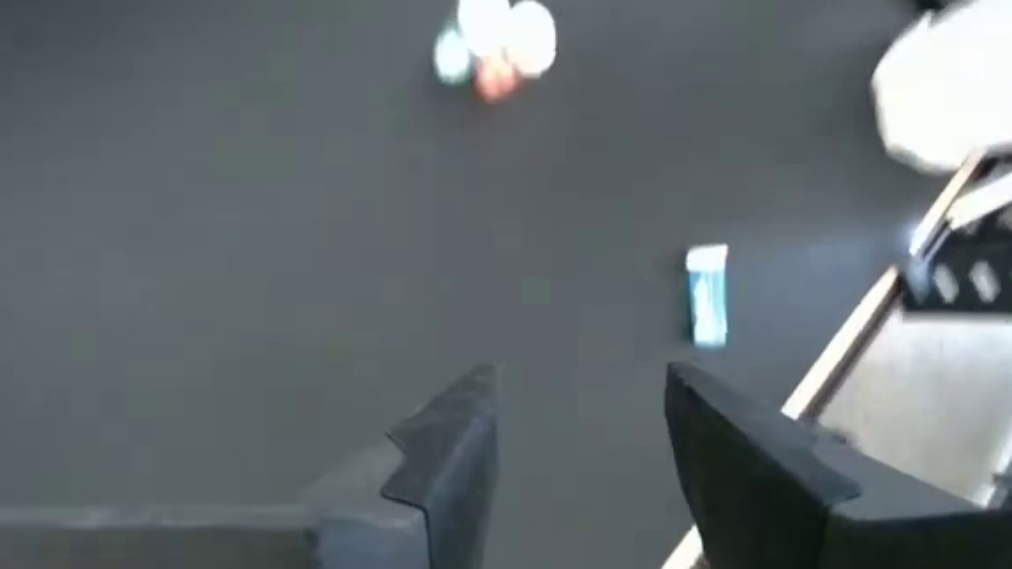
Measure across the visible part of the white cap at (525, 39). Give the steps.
Real size: about 2.8 cm
Opposite edges: (506, 39), (556, 39)
Size in pixels = 556 - 506 = 50 px
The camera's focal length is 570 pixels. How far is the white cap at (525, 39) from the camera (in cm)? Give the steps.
Distance from the camera = focal length * real size / size in pixels = 570 * 2.8 / 50 = 31.9 cm
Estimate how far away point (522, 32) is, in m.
0.301
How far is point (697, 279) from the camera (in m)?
0.418
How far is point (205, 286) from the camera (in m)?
0.287
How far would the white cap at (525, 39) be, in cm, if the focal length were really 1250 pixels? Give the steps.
Distance from the camera = focal length * real size / size in pixels = 1250 * 2.8 / 50 = 70.0 cm
